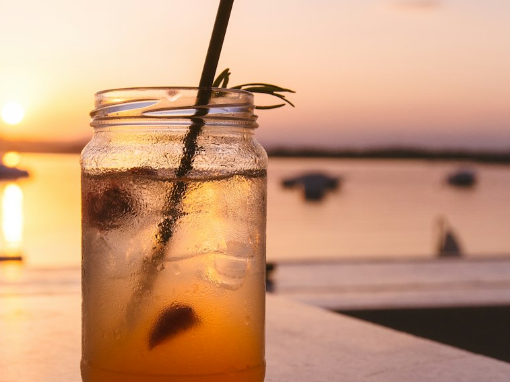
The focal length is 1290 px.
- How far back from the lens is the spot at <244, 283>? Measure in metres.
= 0.535
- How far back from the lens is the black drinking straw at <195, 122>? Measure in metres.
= 0.520
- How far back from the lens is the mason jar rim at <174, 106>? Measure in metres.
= 0.514
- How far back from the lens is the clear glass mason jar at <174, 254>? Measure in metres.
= 0.521
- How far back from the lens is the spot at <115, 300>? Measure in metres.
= 0.532
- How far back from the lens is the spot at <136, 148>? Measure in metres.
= 0.535
